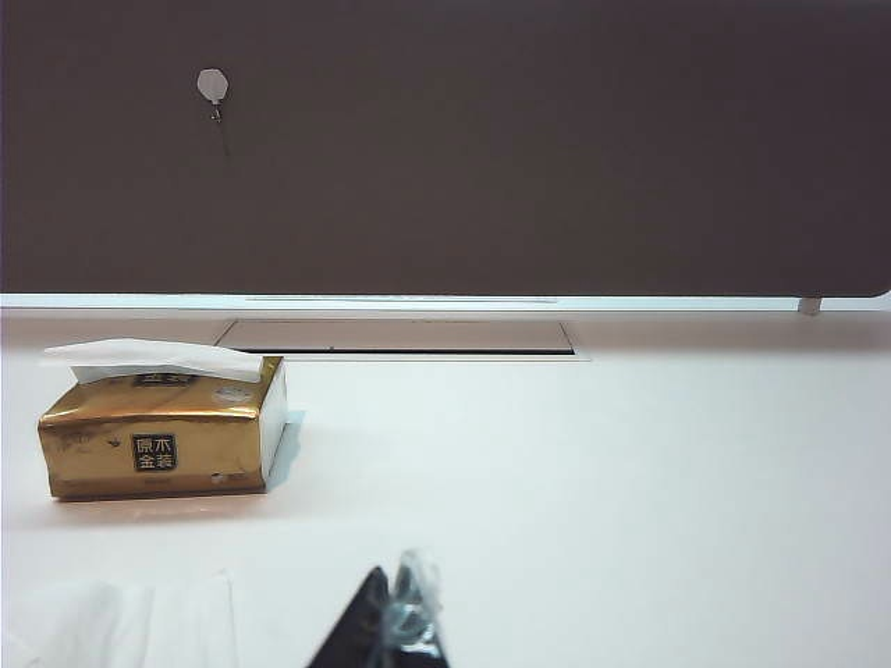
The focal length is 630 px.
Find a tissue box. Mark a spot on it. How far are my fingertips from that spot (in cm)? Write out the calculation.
Where the fingertips would meet: at (394, 578), depth ≈ 9.6 cm
Tissue box: at (149, 434), depth ≈ 40.2 cm
Ahead = object depth - fingertip depth = 40.2 - 9.6 = 30.6 cm
Right of the fingertips ≈ -18.3 cm
Down from the fingertips ≈ 2.8 cm
Distance = √(ahead² + right² + down²) = √(30.6² + (-18.3)² + 2.8²) = 35.8 cm
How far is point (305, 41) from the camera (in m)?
0.642
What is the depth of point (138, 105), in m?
0.662
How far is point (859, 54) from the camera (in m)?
0.656
